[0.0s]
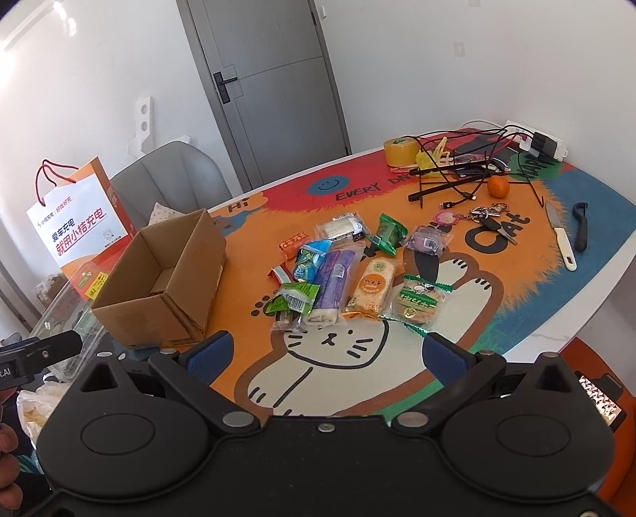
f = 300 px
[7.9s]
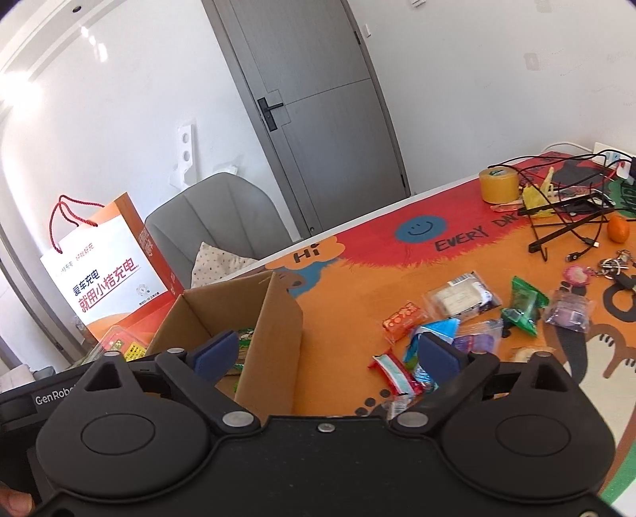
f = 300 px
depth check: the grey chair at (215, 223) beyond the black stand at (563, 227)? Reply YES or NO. YES
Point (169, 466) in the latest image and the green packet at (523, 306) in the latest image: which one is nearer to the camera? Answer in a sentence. Between point (169, 466) in the latest image and the green packet at (523, 306) in the latest image, the one more in the foreground is point (169, 466) in the latest image.
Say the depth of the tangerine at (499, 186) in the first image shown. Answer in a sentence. The tangerine at (499, 186) in the first image shown sits 43.8 centimetres from the camera.
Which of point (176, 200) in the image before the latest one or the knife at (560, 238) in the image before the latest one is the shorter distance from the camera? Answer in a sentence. Comparing point (176, 200) in the image before the latest one with the knife at (560, 238) in the image before the latest one, the nearer to the camera is the knife at (560, 238) in the image before the latest one.
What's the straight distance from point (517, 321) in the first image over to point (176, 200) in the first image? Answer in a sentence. The real-world distance between point (517, 321) in the first image and point (176, 200) in the first image is approximately 112.8 centimetres.
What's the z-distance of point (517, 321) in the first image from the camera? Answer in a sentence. The camera sees point (517, 321) in the first image at a depth of 27.5 centimetres.
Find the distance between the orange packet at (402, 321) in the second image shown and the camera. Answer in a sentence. Looking through the camera, the orange packet at (402, 321) in the second image shown is about 31.7 centimetres away.
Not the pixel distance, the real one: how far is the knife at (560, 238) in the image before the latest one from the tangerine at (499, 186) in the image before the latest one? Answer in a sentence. The segment joining the knife at (560, 238) in the image before the latest one and the tangerine at (499, 186) in the image before the latest one has a length of 14.6 centimetres.
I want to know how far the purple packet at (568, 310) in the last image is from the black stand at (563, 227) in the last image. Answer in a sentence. As the crow flies, the purple packet at (568, 310) in the last image to the black stand at (563, 227) in the last image is 20.7 centimetres.
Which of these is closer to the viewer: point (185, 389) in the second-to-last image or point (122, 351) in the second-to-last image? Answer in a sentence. Comparing point (185, 389) in the second-to-last image with point (122, 351) in the second-to-last image, the nearer to the camera is point (185, 389) in the second-to-last image.
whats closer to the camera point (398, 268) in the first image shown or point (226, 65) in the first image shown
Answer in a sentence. From the camera's viewpoint, the closer of point (398, 268) in the first image shown and point (226, 65) in the first image shown is point (398, 268) in the first image shown.
